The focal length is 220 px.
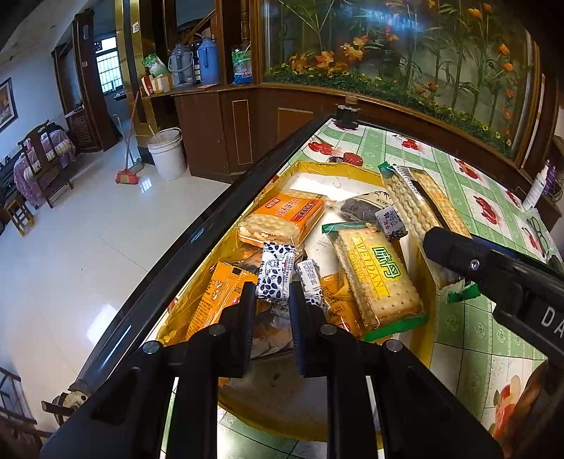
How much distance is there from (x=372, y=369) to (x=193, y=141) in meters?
1.693

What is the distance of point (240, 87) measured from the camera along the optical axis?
111.7 centimetres

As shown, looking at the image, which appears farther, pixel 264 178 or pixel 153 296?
pixel 264 178

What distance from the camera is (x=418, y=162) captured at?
39.6 cm

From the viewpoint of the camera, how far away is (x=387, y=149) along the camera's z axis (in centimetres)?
42.6

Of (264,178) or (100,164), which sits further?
(100,164)

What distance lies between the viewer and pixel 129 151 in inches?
71.92

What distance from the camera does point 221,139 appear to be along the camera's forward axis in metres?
1.357

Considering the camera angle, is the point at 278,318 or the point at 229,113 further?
the point at 229,113

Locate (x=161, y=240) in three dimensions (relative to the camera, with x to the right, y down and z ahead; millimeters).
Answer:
(-692, 57, 1245)

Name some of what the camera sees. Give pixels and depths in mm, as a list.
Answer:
- shallow yellow-rimmed tray (328, 166): 289 mm
- small blue-and-white candy (275, 272): 120 mm
- orange biscuit pack (282, 219): 202 mm
- green WEIDAN cracker pack (377, 279): 140 mm
- white bucket (167, 153): 1533 mm
- dark seed packet (359, 208): 229 mm

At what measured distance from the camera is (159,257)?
1156 millimetres

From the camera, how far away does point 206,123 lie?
4.281 feet

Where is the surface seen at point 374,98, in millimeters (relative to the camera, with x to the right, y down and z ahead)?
(572, -738, 947)

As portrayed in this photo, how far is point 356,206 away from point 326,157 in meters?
0.185

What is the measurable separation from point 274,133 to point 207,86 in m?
0.570

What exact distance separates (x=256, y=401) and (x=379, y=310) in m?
0.114

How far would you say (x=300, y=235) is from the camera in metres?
0.190
